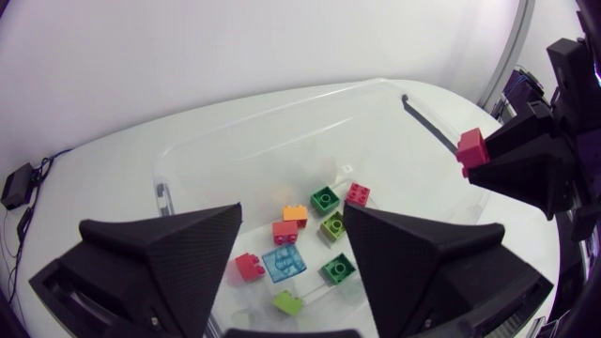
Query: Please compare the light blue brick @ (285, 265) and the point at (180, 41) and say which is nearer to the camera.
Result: The light blue brick @ (285, 265).
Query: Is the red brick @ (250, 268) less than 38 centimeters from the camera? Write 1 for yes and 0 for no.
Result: 1
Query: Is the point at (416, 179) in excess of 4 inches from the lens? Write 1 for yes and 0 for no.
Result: 1
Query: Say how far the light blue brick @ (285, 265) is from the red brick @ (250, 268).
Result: Around 5.7 centimeters, point to point.
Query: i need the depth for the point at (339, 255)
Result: It's roughly 25.1 centimeters from the lens.
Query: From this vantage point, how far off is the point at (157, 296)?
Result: The point at (157, 296) sits about 3.9 centimeters away.
